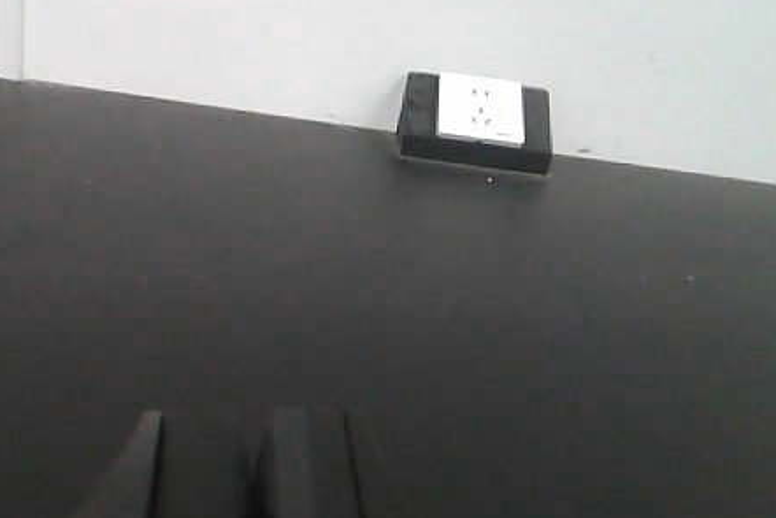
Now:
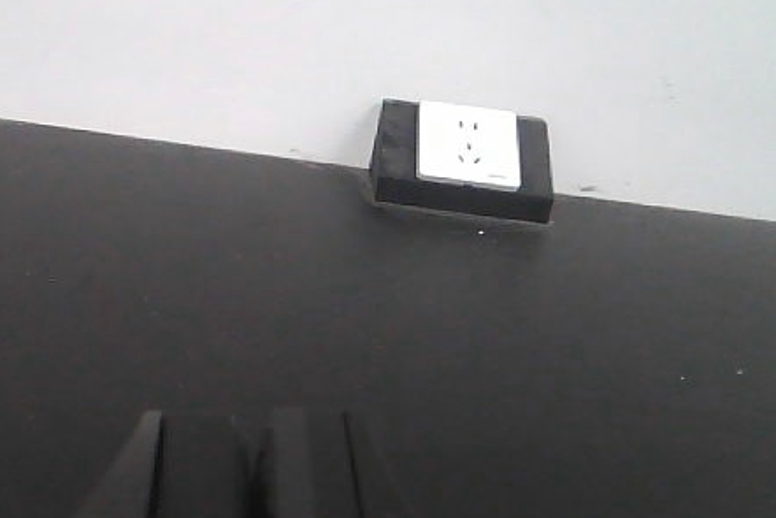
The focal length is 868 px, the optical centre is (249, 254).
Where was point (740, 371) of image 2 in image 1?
[690, 278]
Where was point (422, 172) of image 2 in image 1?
[441, 131]
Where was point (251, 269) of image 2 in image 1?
[300, 199]
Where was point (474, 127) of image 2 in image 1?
[486, 94]
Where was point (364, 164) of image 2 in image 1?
[392, 127]
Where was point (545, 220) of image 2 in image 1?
[544, 172]
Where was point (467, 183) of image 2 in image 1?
[479, 140]
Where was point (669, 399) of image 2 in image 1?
[628, 293]
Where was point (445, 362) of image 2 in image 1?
[452, 263]
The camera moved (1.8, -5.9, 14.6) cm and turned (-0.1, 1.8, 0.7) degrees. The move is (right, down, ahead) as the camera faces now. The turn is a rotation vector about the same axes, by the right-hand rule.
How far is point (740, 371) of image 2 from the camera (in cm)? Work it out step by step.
Match in image 1: (690, 278)
Lens distortion: small
Without the rotation = (690, 278) rotated by (0.1, -1.8, -0.7) degrees = (656, 271)
Shift in y = 271 − 371 = -100 px
Pixels from centre = 271 − 254 = 17 px
Depth = (focal length × move down − pixels from centre × move ahead) ÷ shift = (868 × (-5.9) − 17 × 14.6) ÷ (-100) = (-5121.2 − 248.2) ÷ (-100) = -5369.4 ÷ (-100) = 53.7 cm
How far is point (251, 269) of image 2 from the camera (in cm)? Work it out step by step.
Match in image 1: (300, 199)
Lens distortion: small
Without the rotation = (300, 199) rotated by (0.1, -1.8, -0.7) degrees = (272, 197)
Shift in y = 197 − 269 = -72 px
Pixels from centre = 197 − 254 = -57 px
Depth = (focal length × move down − pixels from centre × move ahead) ÷ shift = (868 × (-5.9) − (-57) × 14.6) ÷ (-72) = (-5121.2 − (-832.2)) ÷ (-72) = -4289 ÷ (-72) = 59.6 cm
